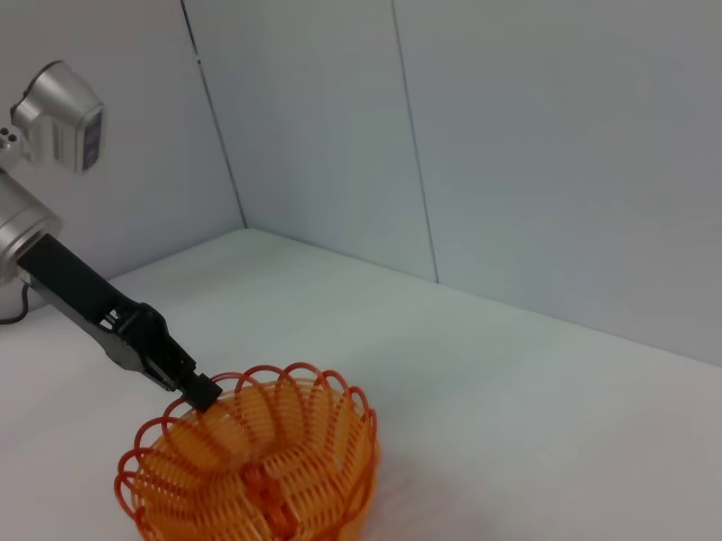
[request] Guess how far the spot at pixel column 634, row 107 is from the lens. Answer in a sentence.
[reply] The depth is 424mm.
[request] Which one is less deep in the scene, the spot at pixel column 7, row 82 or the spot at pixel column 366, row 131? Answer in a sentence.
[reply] The spot at pixel column 366, row 131 is nearer.
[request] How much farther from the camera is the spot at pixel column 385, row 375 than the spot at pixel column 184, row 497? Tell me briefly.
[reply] Just about 116mm.
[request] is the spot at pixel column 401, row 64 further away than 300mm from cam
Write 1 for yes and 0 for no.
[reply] 1
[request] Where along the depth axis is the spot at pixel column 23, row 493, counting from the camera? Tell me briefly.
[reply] Estimated at 475mm.
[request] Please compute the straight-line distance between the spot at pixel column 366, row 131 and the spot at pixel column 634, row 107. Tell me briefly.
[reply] About 284mm, straight-line.
